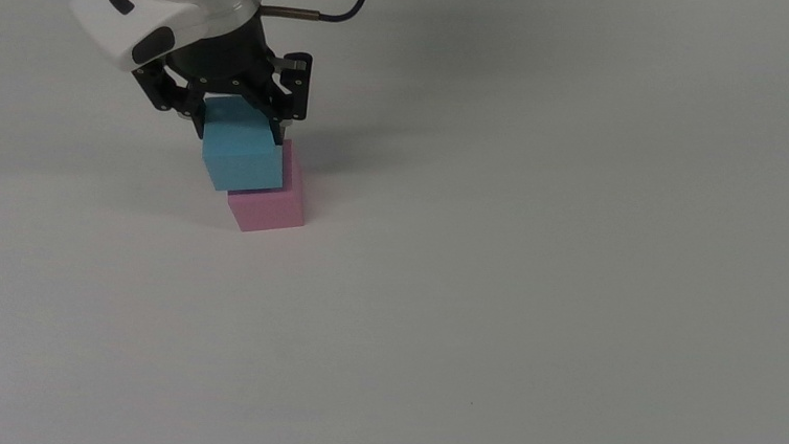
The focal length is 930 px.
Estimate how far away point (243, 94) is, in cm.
76.2
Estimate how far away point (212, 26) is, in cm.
65.3
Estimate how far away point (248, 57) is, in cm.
71.3
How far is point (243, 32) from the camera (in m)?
0.69
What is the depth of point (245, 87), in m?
0.75
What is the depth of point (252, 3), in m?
0.67
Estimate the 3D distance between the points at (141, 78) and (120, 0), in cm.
13.0
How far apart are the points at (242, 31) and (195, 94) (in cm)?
10.2
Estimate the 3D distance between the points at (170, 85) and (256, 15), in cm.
13.5
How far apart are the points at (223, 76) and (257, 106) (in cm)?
6.7
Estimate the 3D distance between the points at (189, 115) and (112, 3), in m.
0.18
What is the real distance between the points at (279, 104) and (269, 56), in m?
0.05
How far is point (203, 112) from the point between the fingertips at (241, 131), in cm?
3.6
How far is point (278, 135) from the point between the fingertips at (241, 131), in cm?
3.7
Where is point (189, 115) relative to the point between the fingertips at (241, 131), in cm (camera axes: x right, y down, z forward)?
-3.6, -1.0, -3.1
